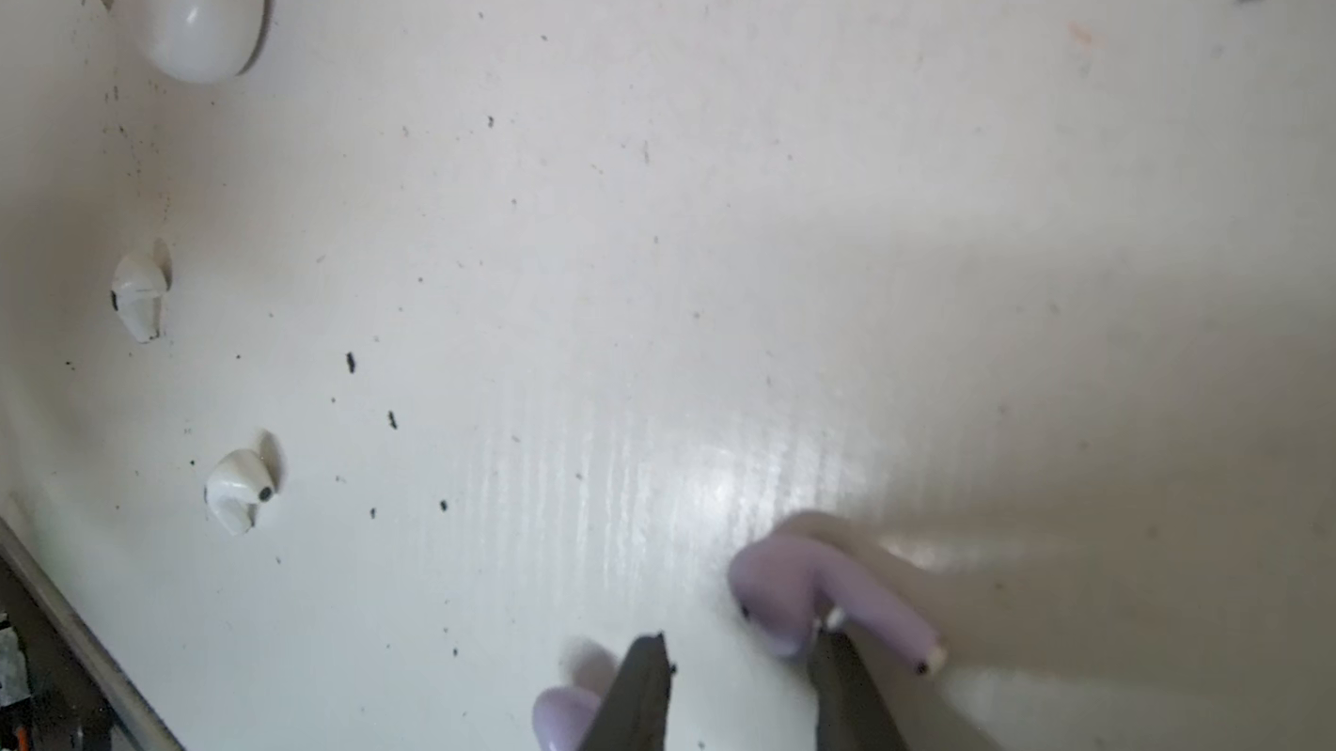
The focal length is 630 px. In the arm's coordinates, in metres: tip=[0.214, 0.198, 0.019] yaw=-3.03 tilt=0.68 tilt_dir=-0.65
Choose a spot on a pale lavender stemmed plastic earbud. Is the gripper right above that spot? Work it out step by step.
Pale lavender stemmed plastic earbud: pixel (800, 587)
Where the gripper would land: (760, 641)
Offset right in the picture ≈ 0.007 m
Offset up in the picture ≈ 0.011 m
Picture right, in the arm's axes = (cos(yaw), sin(yaw)) = (cos(-3.03), sin(-3.03)) = (-0.994, -0.111)
Picture up, in the arm's axes = (-sin(yaw), cos(yaw)) = (0.111, -0.994)
Move = offset right × picture right + offset up × picture up = 0.007 × (-0.994, -0.111) + 0.011 × (0.111, -0.994) = (-0.006, -0.012) m
Goal = tip + move = (0.214, 0.198) + (-0.006, -0.012) = (0.208, 0.186) m
Distance to move = √((-0.006)² + (-0.012)²) = 0.013 m
Lined up (within 0.02 m)? 0.013 < 0.02, so yes
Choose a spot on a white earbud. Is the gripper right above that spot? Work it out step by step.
White earbud: pixel (242, 485)
Where the gripper would land: (760, 641)
Offset right in the picture ≈ -0.166 m
Offset up in the picture ≈ 0.003 m
Picture right, in the arm's axes = (cos(yaw), sin(yaw)) = (cos(-3.03), sin(-3.03)) = (-0.994, -0.111)
Picture up, in the arm's axes = (-sin(yaw), cos(yaw)) = (0.111, -0.994)
Move = offset right × picture right + offset up × picture up = -0.166 × (-0.994, -0.111) + 0.003 × (0.111, -0.994) = (0.165, 0.015) m
Goal = tip + move = (0.214, 0.198) + (0.165, 0.015) = (0.379, 0.213) m
Distance to move = √(0.165² + 0.015²) = 0.166 m
Lined up (within 0.02 m)? 0.166 ≥ 0.02, so no
